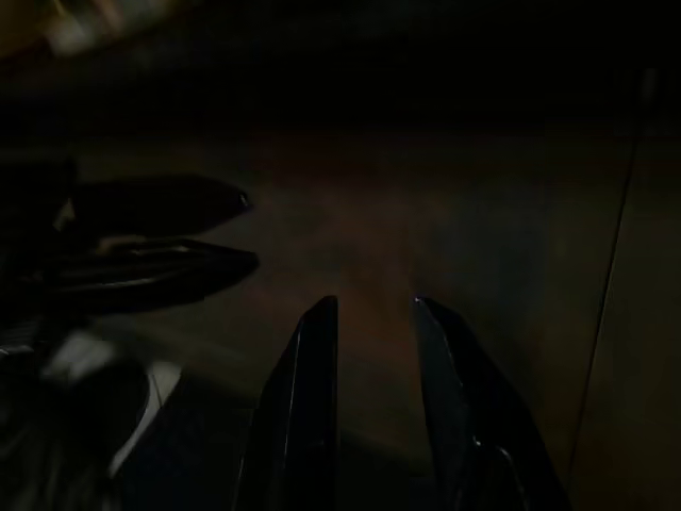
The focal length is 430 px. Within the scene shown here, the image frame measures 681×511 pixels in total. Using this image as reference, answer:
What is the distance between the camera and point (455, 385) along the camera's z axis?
76 mm

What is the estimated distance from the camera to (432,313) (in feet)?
0.315

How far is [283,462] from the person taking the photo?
0.201 ft

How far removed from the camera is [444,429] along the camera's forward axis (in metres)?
0.077

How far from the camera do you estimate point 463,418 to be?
0.233 feet

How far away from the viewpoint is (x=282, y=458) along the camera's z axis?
62 mm

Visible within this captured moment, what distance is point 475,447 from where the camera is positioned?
0.066 meters

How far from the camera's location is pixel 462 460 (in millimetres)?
68

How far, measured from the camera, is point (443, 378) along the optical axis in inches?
3.26
